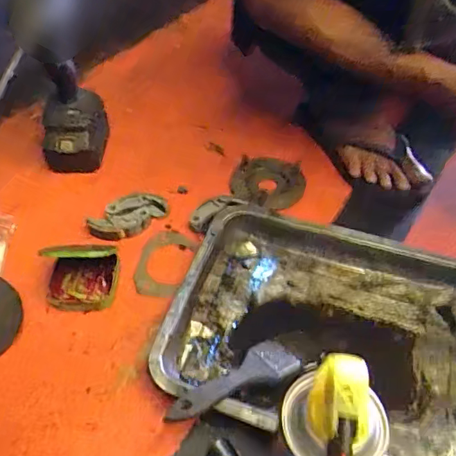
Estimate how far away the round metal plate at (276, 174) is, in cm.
68.3
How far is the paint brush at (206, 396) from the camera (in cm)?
45.1
